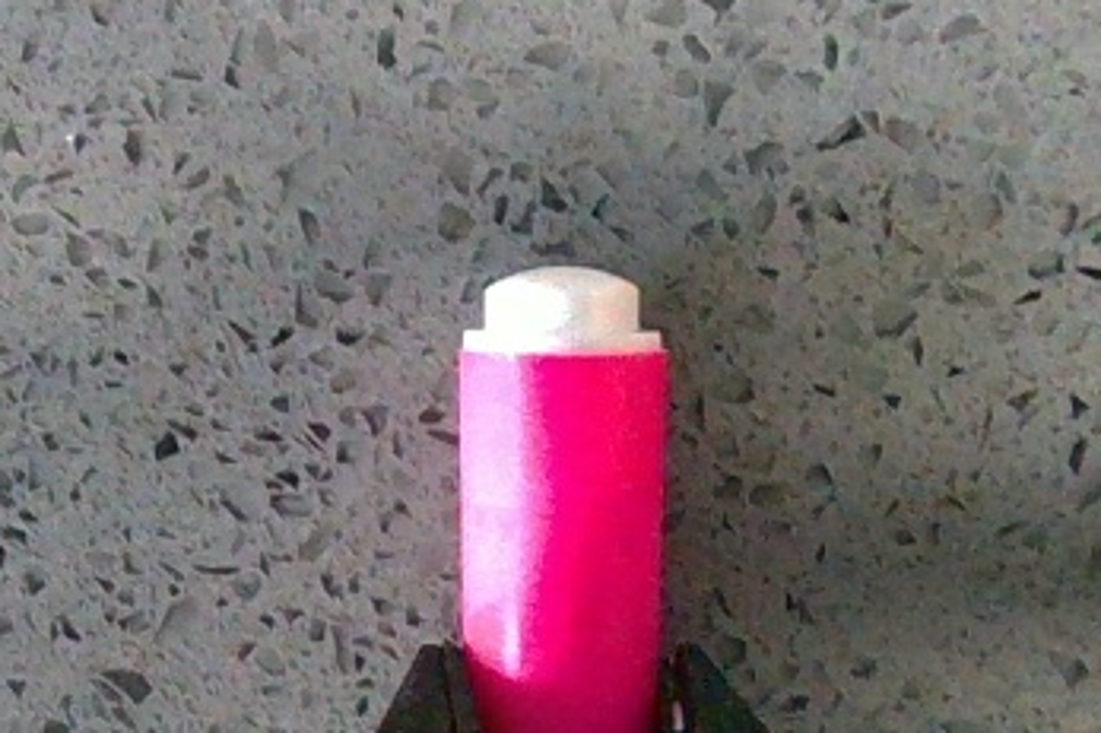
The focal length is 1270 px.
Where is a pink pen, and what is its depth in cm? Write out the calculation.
Pixel: (563, 382)
Edge pixels: (481, 708), (652, 712)
Apparent span = √((652 - 481)² + (712 - 708)²) = 171 px
Real span ≈ 1.2 cm
Depth = focal length · real span / apparent span = 1270 · 1.2 / 171 = 8.9 cm
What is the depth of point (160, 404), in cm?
10.9
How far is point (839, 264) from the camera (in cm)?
9.7
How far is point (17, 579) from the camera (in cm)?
11.4
